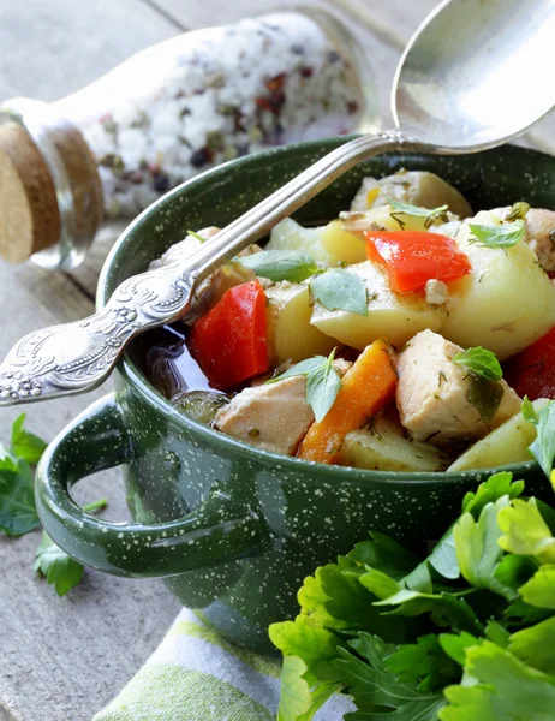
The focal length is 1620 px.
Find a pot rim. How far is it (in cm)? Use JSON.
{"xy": [248, 450], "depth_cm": 41.9}
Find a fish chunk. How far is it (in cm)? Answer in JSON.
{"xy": [272, 413], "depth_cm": 44.8}
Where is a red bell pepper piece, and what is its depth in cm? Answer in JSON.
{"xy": [233, 337], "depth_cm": 48.2}
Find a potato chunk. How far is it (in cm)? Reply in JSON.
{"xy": [380, 314], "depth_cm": 46.8}
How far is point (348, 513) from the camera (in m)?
0.420
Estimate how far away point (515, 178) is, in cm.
56.3
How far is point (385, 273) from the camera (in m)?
0.481
